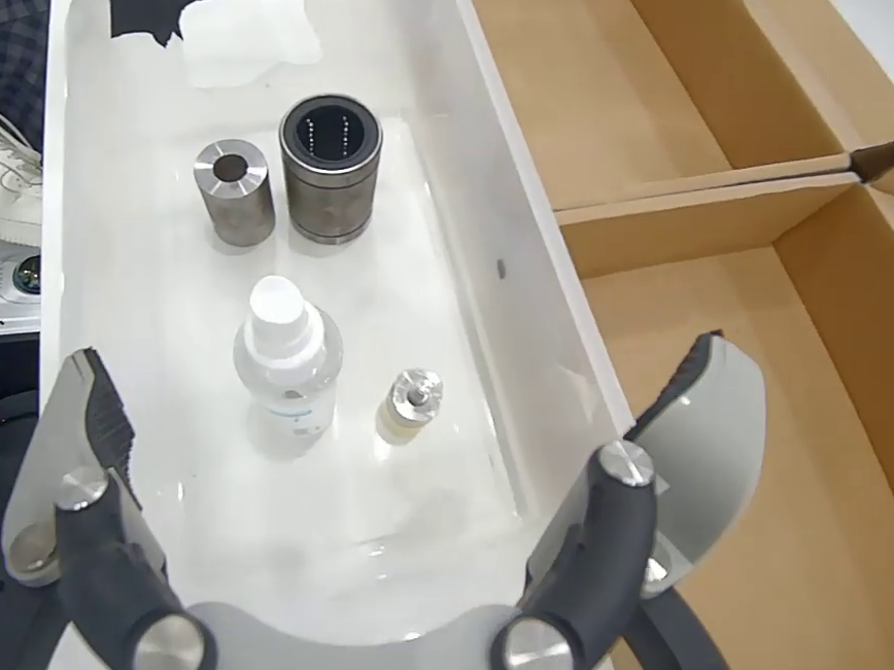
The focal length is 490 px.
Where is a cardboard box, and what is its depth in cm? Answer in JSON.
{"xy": [880, 585], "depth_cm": 24.7}
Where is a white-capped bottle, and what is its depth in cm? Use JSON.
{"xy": [289, 347], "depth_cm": 15.0}
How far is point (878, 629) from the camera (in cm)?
23.8
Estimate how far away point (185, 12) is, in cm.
24.7
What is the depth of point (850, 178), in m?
0.260
